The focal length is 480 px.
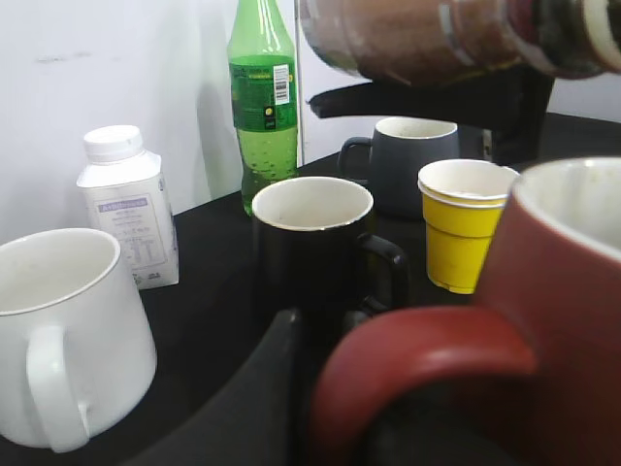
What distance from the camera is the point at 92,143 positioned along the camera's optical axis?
334 mm

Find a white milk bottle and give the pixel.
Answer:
[127, 204]

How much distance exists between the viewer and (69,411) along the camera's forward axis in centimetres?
20.7

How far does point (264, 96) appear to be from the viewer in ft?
1.383

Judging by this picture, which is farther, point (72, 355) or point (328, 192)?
point (328, 192)

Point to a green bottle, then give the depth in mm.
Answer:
(260,97), 422 mm

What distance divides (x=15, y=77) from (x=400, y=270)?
1.055ft

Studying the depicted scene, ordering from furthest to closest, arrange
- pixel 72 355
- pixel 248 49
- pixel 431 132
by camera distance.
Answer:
pixel 431 132
pixel 248 49
pixel 72 355

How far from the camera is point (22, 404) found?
23.2cm

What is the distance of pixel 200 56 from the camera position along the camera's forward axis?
18.57 inches

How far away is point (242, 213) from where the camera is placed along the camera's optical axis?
1.617ft

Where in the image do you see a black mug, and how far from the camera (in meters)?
(310, 252), 0.286 meters

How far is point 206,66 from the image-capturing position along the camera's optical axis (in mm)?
479

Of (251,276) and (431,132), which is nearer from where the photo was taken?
(251,276)

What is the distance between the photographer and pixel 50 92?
38.7 cm

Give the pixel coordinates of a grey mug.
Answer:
(408,160)

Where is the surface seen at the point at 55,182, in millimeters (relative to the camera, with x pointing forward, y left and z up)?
(408, 216, 29)

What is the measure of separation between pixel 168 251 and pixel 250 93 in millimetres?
156

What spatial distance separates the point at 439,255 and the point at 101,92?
1.028ft

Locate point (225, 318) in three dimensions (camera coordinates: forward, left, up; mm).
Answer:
(337, 60, -72)

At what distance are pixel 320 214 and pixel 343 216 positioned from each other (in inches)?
0.78

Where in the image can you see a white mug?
(58, 331)
